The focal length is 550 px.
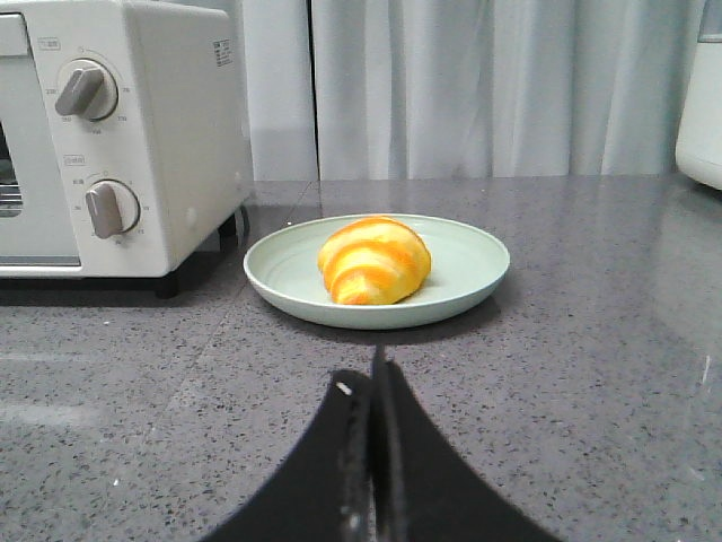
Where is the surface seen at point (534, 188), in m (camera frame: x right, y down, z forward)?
(0.223, -0.088, 0.702)

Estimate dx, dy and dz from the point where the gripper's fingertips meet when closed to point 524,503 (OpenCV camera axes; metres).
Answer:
(0.063, 0.065, 0.106)

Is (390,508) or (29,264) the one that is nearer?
(390,508)

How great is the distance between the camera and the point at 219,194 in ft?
1.570

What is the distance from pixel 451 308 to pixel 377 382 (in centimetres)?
24.4

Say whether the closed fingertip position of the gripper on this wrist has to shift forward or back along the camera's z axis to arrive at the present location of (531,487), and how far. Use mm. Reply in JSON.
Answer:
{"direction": "forward", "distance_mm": 114}

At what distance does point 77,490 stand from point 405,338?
193 mm

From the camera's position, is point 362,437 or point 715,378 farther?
point 715,378

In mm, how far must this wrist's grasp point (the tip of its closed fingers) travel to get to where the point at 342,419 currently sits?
27

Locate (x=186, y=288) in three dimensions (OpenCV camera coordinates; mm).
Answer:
(-133, 24, 433)

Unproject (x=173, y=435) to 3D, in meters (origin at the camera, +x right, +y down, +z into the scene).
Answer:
(-0.089, 0.085, 0.269)

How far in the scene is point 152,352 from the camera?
34.2cm

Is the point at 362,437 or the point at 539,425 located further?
the point at 539,425

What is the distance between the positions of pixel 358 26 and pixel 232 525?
70.9cm

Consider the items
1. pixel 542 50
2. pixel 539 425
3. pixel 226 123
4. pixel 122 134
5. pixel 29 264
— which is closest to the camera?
pixel 539 425

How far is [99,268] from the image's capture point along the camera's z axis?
0.385 metres

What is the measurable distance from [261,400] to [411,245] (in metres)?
0.156

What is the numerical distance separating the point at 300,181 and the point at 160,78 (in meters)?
0.411

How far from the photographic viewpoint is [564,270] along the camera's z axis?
0.447m

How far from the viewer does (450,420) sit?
0.273 metres

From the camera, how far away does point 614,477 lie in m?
0.234

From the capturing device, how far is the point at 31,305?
1.349 feet

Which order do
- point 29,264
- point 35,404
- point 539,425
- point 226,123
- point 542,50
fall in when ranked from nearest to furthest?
1. point 539,425
2. point 35,404
3. point 29,264
4. point 226,123
5. point 542,50

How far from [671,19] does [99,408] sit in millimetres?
730

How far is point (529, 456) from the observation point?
248 mm

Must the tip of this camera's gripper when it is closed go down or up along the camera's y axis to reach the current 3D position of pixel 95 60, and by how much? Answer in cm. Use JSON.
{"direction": "up", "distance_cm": 15.0}

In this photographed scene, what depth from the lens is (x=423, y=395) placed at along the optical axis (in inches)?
11.51
